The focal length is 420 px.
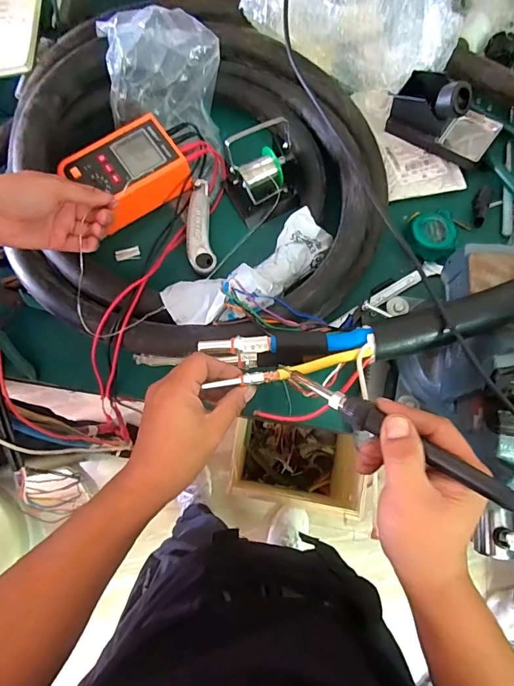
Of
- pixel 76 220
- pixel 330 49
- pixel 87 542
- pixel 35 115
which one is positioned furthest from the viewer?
pixel 330 49

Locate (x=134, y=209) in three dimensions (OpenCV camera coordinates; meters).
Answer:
(-0.177, -0.192, 0.600)

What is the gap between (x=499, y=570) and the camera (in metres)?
1.264

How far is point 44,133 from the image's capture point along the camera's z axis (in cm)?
53.6

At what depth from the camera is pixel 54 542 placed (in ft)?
1.021

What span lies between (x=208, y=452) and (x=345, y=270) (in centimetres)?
28.4

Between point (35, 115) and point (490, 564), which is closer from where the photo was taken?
point (35, 115)

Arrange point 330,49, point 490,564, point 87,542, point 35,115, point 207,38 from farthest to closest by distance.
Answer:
1. point 490,564
2. point 330,49
3. point 207,38
4. point 35,115
5. point 87,542

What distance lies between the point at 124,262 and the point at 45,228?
0.501 ft

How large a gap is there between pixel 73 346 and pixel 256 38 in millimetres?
541

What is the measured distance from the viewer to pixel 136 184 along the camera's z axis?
1.873ft

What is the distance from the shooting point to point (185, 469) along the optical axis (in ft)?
1.093

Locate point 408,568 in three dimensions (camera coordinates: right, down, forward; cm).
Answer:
(10.1, 15.0, 27.8)

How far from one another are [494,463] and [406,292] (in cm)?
27.5

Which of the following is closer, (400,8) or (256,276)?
(256,276)

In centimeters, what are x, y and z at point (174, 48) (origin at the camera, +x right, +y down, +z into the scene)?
(-11.7, -41.6, 59.0)

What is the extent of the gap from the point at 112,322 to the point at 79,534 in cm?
24.4

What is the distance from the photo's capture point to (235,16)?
673 mm

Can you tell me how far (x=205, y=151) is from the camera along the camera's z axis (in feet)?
2.057

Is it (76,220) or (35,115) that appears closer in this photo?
(76,220)

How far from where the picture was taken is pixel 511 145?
2.096 ft

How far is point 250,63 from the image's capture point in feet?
2.156

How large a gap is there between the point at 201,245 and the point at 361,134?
0.281 m
